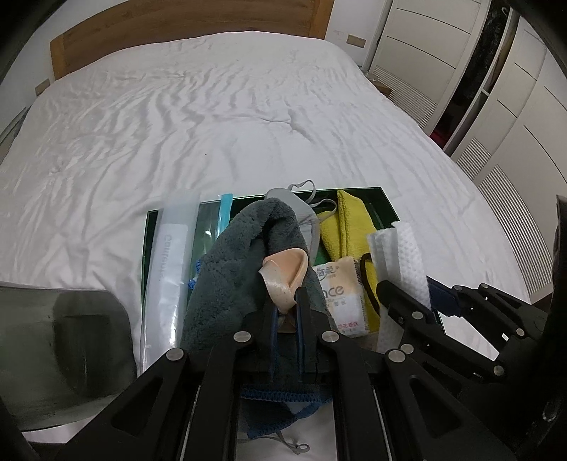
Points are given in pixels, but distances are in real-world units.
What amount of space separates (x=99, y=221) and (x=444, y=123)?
1.673 metres

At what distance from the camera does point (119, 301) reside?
174mm

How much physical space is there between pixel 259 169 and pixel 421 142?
430 mm

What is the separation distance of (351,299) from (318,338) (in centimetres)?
10.7

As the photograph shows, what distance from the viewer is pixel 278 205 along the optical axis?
0.488 ft

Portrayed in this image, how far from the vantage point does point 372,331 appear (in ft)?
0.541

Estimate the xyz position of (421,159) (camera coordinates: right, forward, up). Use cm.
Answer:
(29.7, 38.4, 17.6)

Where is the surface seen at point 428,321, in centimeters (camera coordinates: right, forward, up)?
(8.0, 9.7, -4.5)

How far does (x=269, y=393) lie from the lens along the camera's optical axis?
0.084m

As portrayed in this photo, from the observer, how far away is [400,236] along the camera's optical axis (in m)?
0.135

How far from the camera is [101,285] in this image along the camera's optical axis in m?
0.176

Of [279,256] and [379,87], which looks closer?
[279,256]

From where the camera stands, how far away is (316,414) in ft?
0.499

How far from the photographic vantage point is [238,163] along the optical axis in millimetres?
291

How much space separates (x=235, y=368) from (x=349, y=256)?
0.154 m

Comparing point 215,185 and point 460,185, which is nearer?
point 215,185

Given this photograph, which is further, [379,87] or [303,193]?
[379,87]

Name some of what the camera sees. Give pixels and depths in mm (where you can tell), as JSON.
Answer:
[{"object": "tissue packet", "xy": [340, 298], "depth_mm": 178}, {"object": "wooden headboard", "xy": [184, 32]}, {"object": "dark grey towel", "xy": [230, 262], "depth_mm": 120}, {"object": "yellow cloth", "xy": [349, 227], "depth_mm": 227}, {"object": "green tray", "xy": [381, 204], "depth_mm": 277}, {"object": "peach ribbon tag", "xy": [283, 273], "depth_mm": 122}]
